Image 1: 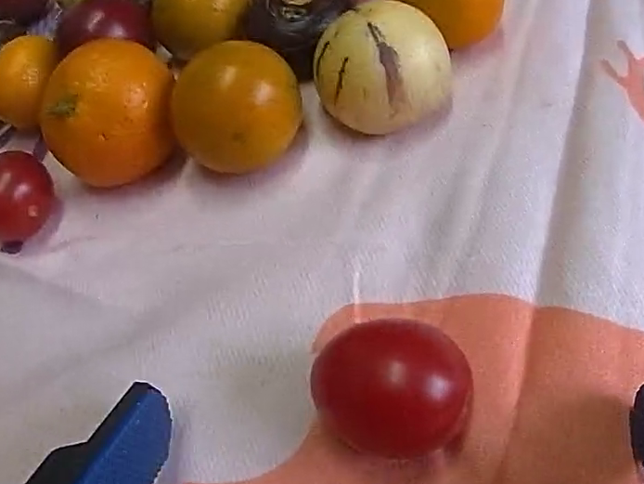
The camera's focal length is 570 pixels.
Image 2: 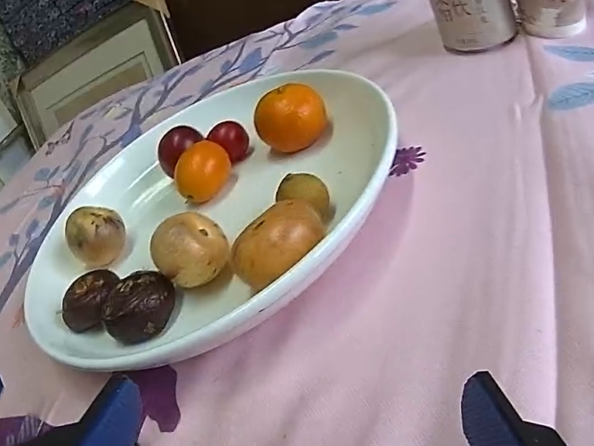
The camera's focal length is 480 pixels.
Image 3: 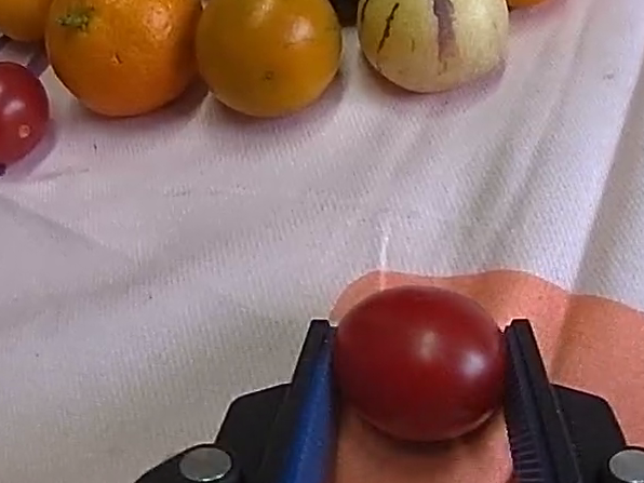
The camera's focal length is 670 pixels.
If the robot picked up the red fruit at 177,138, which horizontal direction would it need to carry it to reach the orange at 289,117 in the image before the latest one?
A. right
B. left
A
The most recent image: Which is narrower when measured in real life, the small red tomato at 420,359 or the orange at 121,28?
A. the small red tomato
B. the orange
A
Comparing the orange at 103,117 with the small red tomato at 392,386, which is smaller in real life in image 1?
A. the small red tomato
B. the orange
A
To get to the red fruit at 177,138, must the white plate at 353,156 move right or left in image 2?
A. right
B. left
B
